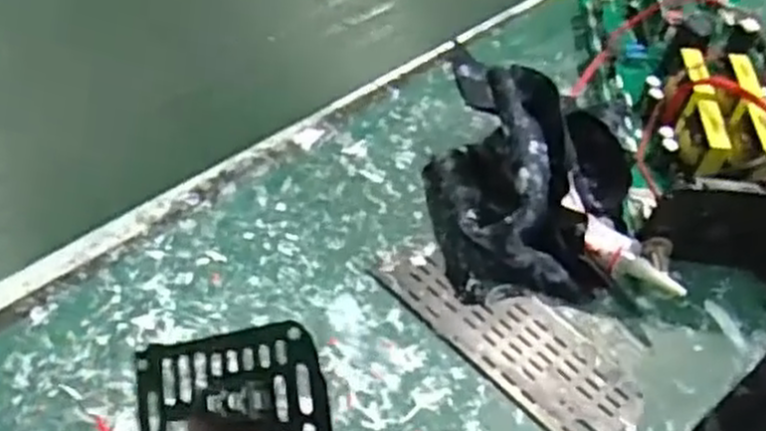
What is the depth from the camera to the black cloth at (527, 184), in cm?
45.2
